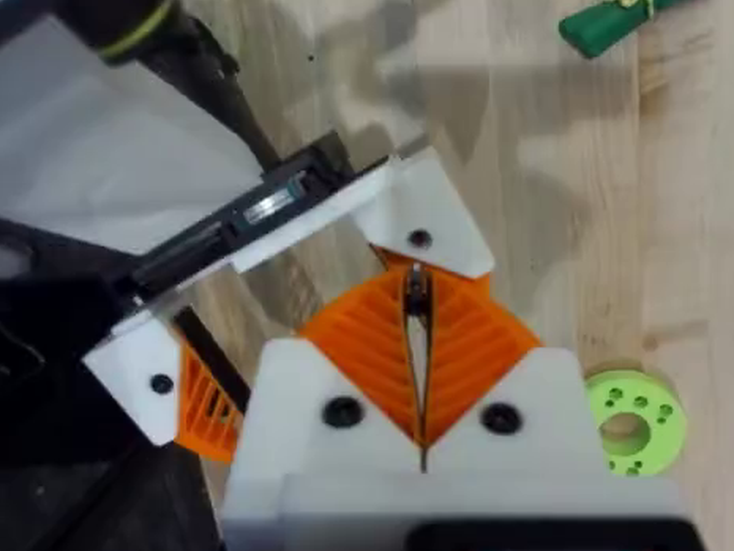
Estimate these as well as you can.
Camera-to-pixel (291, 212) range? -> 0.215 meters
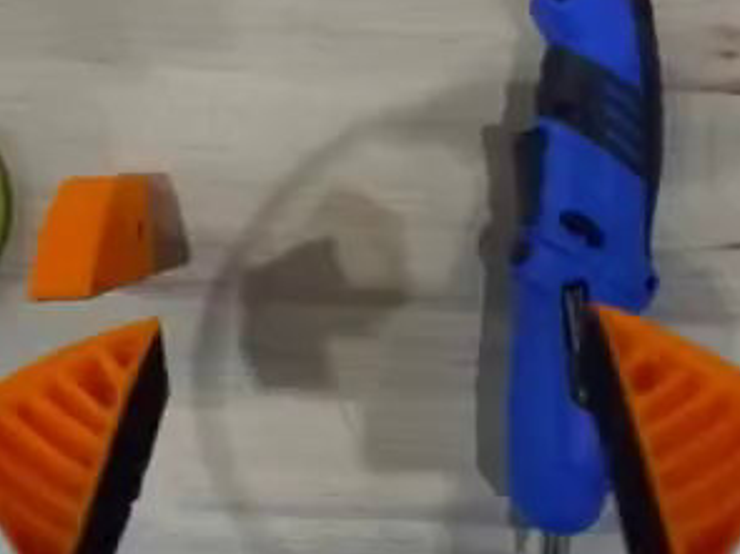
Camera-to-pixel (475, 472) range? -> 0.380 meters
